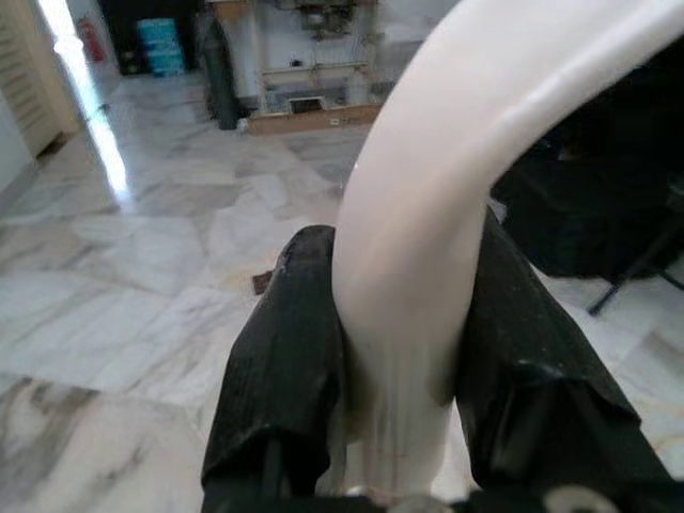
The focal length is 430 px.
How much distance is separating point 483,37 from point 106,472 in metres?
1.04

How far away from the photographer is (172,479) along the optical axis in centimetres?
83.9

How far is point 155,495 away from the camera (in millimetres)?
818

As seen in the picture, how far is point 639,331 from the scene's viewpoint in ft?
3.60

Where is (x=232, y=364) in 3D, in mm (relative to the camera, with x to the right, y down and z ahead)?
(-16, 16, 62)

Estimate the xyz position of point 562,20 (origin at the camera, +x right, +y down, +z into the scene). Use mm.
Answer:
(34, -35, 66)

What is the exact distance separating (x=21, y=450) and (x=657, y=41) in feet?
3.90

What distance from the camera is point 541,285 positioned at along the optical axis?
2.82 inches

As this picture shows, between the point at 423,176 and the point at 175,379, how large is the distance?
3.573 feet

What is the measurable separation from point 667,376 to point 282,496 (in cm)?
119.9

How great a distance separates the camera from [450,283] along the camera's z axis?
5.9cm

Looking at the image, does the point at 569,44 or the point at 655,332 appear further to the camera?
the point at 655,332

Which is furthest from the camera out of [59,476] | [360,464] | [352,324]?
[59,476]

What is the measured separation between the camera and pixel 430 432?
8.1cm

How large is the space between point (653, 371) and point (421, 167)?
1189 millimetres

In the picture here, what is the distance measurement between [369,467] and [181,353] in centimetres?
111.9

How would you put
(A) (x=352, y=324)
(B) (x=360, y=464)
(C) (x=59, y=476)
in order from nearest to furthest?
(A) (x=352, y=324) < (B) (x=360, y=464) < (C) (x=59, y=476)

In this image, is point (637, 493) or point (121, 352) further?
point (121, 352)

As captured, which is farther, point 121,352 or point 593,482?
point 121,352

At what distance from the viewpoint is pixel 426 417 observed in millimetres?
77

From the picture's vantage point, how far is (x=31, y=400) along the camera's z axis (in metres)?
1.00

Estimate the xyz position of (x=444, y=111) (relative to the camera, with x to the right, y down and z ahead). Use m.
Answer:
(0.017, -0.024, 0.074)

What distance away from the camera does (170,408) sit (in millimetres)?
964
